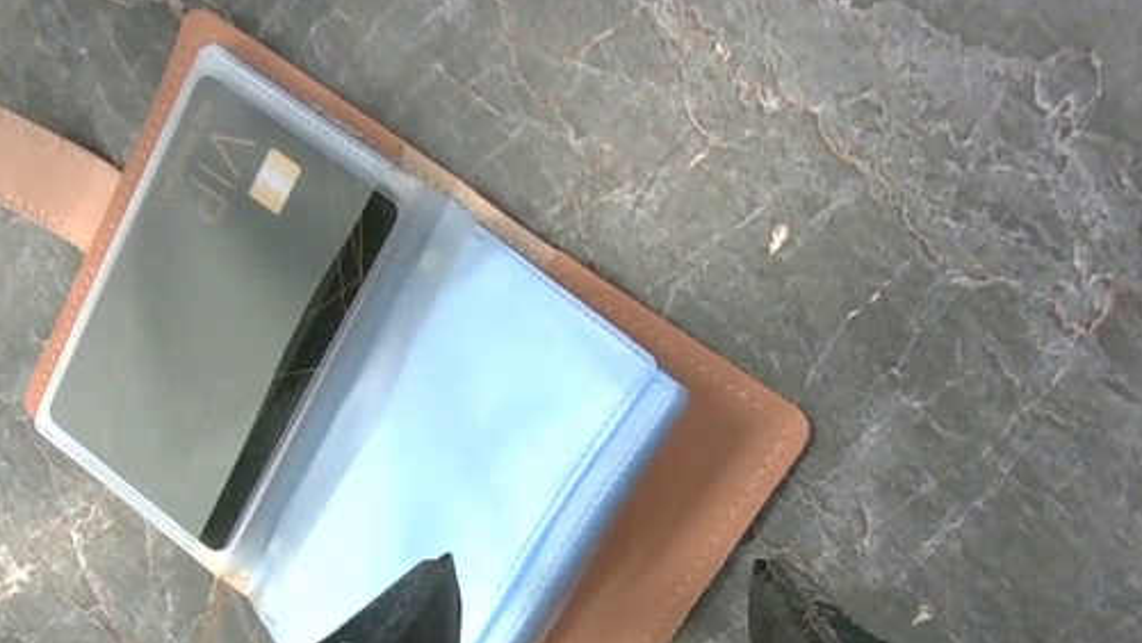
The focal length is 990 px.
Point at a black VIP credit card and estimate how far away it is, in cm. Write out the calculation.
Position in the image: (258, 226)
Edges: (124, 474), (301, 137)
Span in the image = √((301 − 124)² + (474 − 137)²) = 381 px
Physical span ≈ 8.3 cm
Depth = focal length × physical span / span in the image = 990 × 8.3 / 381 = 21.6 cm
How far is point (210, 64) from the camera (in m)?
0.200
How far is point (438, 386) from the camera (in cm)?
19.2
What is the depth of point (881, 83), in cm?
17.1
